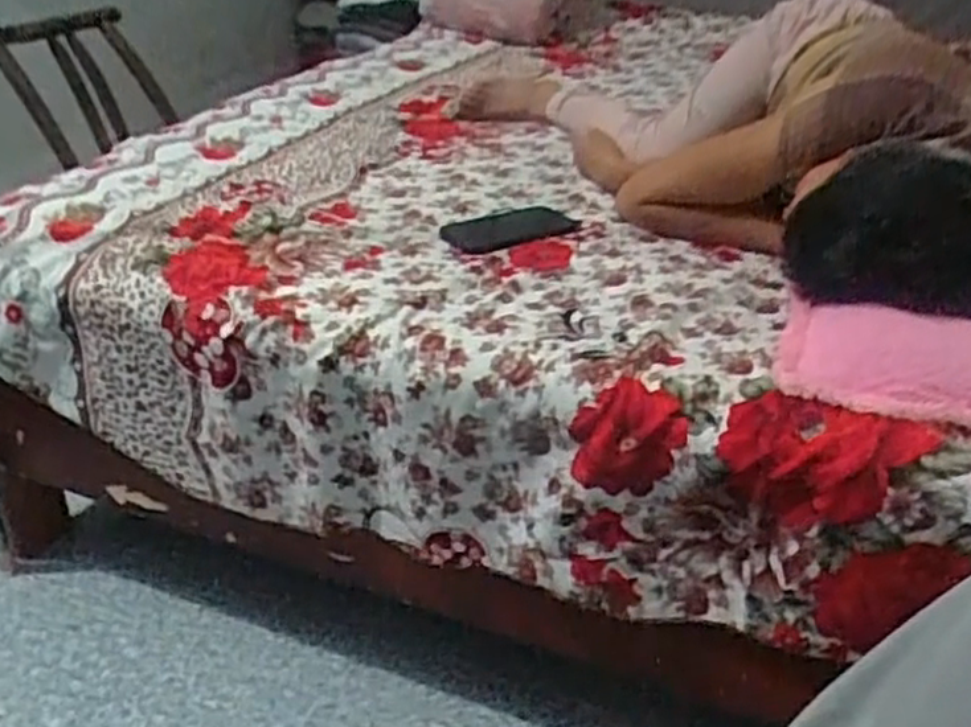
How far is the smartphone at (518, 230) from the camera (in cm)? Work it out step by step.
Opposite edges: (445, 242), (568, 216)
True span across the view ≈ 16.1 cm
Span in pixels = √((568 - 445)² + (242 - 216)²) = 126 px
Focal length ≈ 910 px
Distance = focal length · true span / span in pixels = 910 · 16.1 / 126 = 116.3 cm
